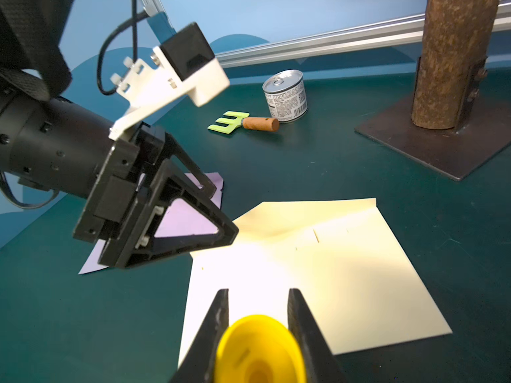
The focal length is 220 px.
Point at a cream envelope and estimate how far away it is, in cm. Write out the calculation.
Location: (325, 248)
Edges: (189, 285), (414, 270)
Size in pixels = sqrt((414 - 189)**2 + (285 - 270)**2) = 225 px
Actual size ~ 23.1 cm
Distance from the camera = focal length * actual size / size in pixels = 220 * 23.1 / 225 = 22.6 cm
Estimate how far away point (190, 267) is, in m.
0.278
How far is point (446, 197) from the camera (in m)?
0.235
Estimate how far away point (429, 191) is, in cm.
24.5
